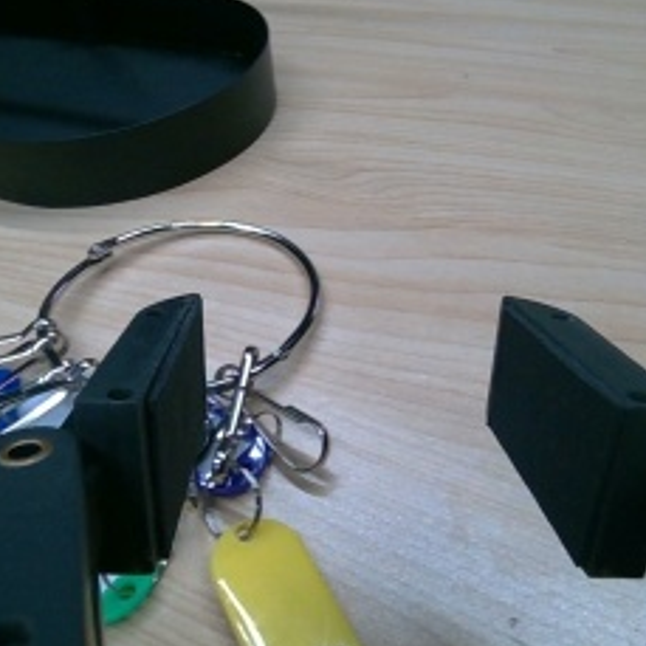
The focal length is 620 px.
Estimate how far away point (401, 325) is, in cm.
18.5
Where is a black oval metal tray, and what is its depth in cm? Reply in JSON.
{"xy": [60, 97], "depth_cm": 31.8}
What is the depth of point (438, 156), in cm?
24.8
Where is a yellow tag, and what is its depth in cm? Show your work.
Location: (289, 622)
Opposite edges: (234, 629), (323, 580)
Size in the image = sqrt((323 - 234)^2 + (629 - 580)^2) = 102 px
Actual size: about 2.0 cm
Distance from the camera = focal length * actual size / size in the image = 620 * 2.0 / 102 = 12.2 cm
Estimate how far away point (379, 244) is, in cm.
21.3
